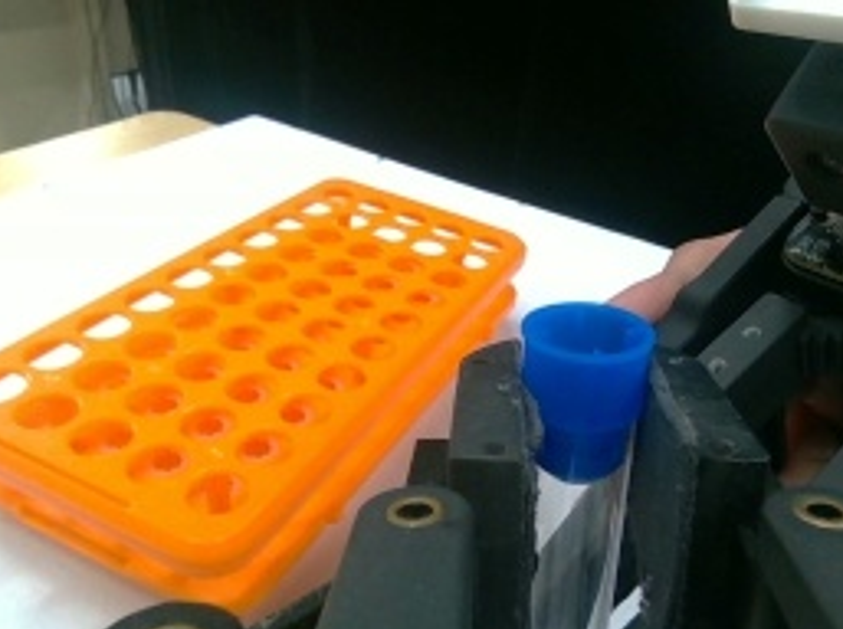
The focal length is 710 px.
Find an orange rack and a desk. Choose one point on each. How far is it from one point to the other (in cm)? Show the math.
Orange rack: at (218, 394), depth ~ 24.5 cm
Desk: at (4, 280), depth ~ 36.1 cm
Gap across the image ~ 16.7 cm
Depth gap = 36.1 - 24.5 = 11.6 cm
Distance = sqrt(gap across the image**2 + depth gap**2) = sqrt(16.7**2 + 11.6**2) = 20.3 cm
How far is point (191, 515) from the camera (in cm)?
20.4
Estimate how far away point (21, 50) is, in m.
1.488
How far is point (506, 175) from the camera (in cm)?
118.5
